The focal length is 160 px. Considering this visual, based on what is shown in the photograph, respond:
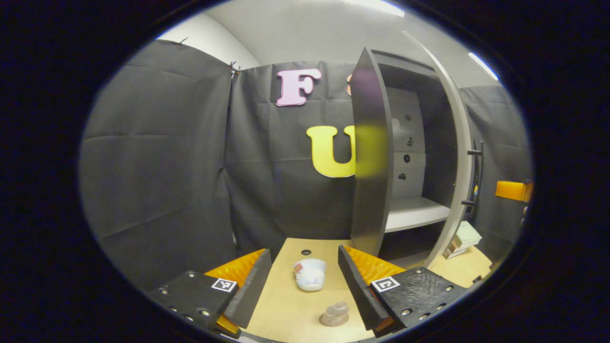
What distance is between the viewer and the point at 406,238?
0.575 m

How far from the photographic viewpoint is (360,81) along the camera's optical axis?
0.465m

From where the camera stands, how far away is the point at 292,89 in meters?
0.831

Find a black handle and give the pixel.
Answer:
[478, 176]

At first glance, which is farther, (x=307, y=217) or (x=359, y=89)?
(x=307, y=217)

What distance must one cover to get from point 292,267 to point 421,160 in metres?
0.907

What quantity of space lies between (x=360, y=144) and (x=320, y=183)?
36.1 centimetres

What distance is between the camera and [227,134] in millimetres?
867

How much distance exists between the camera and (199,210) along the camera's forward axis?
0.650 meters

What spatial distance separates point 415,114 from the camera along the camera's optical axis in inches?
22.65

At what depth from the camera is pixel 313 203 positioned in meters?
0.875

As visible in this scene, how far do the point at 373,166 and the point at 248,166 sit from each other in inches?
27.75

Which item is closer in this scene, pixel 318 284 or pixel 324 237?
pixel 318 284

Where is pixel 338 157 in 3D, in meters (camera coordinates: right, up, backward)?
(0.194, 0.111, -0.838)

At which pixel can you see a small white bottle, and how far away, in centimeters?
[310,275], 48.0 centimeters

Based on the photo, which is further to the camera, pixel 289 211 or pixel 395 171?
pixel 289 211

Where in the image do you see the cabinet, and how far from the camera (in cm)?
[414,212], 46.0 cm

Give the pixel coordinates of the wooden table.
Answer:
(286, 309)

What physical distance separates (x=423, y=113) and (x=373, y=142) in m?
0.476

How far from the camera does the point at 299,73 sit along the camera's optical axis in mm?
814

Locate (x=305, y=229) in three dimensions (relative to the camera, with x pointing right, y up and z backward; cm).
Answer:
(0.6, -38.8, -90.4)
